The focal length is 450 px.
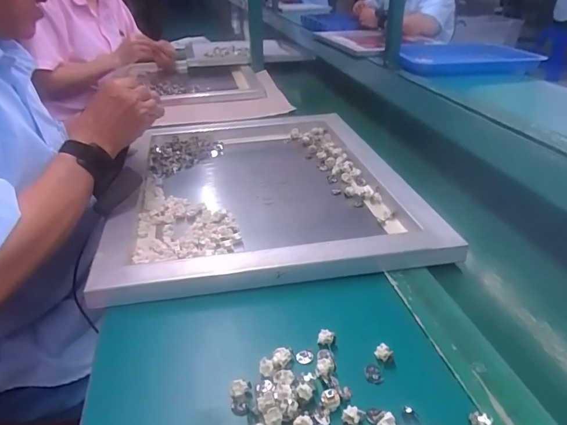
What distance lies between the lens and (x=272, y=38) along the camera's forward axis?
1655 millimetres

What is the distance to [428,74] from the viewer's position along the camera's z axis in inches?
52.69

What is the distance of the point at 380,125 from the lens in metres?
1.538

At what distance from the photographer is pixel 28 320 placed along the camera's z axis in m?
0.582

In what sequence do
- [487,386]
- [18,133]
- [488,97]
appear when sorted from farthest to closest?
[488,97], [18,133], [487,386]

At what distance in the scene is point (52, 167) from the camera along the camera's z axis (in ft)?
1.693

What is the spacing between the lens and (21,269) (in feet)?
1.497

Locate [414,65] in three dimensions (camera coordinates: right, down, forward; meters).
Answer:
(0.385, -0.434, 1.341)

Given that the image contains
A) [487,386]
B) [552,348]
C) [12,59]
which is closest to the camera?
[487,386]

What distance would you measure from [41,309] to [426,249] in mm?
501

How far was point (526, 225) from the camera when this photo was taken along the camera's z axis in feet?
1.838

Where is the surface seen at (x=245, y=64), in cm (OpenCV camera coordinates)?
(-12.9, -49.8, 150.4)

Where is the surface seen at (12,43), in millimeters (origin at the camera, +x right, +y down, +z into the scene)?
(-360, -224, 583)

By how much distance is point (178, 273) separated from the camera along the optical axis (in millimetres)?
469

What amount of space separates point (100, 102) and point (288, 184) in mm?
301

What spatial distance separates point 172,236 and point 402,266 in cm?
28.4

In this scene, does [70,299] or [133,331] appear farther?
[70,299]

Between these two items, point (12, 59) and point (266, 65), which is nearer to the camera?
point (12, 59)

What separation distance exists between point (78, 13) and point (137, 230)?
1.096m

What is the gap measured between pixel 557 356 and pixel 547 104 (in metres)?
1.129

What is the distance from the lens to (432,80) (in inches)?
50.83

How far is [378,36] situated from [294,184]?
163.4 cm

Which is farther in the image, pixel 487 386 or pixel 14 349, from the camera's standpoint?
pixel 14 349
